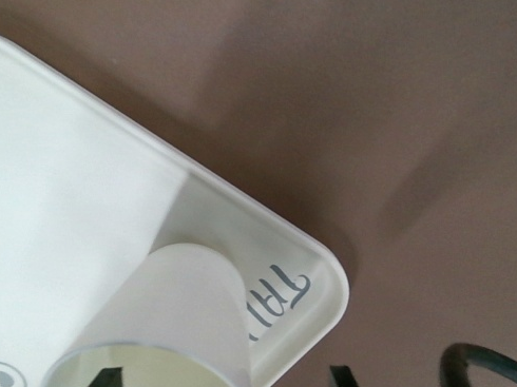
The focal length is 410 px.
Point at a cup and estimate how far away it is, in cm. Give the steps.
Location: (171, 327)
Endpoints: (50, 370), (248, 358)
Size in pixels = √((248 − 50)² + (370 − 358)²) = 198 px
Real size ≈ 6.4 cm
Distance = focal length × real size ÷ size in pixels = 410 × 6.4 ÷ 198 = 13.3 cm
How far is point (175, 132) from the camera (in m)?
0.183
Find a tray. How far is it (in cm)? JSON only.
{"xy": [44, 195], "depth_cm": 19.8}
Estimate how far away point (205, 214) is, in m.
0.195
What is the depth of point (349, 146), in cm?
18.0
